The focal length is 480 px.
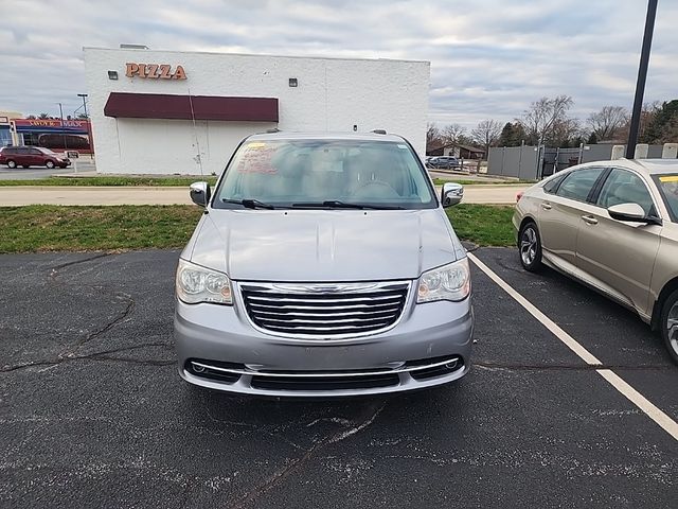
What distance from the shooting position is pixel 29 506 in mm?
2287

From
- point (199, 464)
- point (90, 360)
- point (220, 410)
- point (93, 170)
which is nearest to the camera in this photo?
point (199, 464)

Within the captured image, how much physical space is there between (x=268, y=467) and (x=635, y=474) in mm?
1929

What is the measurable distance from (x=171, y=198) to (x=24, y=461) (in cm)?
1249

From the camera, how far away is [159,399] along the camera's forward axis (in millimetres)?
3248

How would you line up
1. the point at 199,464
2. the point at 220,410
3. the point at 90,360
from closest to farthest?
the point at 199,464, the point at 220,410, the point at 90,360

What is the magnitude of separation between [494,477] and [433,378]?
0.58m

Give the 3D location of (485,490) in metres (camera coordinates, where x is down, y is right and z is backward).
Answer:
(1.18, 0.74, -2.43)

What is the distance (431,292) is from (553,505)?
3.92 feet

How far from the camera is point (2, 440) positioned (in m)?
2.79

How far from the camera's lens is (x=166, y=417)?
3043 millimetres

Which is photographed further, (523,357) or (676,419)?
(523,357)

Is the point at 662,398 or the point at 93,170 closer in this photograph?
the point at 662,398

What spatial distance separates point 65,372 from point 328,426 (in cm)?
210

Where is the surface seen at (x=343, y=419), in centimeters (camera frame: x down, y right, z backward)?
(104, 3, -304)

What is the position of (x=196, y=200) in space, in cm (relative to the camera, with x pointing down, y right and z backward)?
(-49, -131, -445)

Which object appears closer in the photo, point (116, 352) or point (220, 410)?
point (220, 410)

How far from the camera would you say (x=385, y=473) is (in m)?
2.55

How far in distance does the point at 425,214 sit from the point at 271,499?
209 centimetres

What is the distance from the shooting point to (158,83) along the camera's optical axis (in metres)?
25.8

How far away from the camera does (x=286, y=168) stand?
407cm

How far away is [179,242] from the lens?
8.20 metres

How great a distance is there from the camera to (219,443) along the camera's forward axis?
2.78 metres
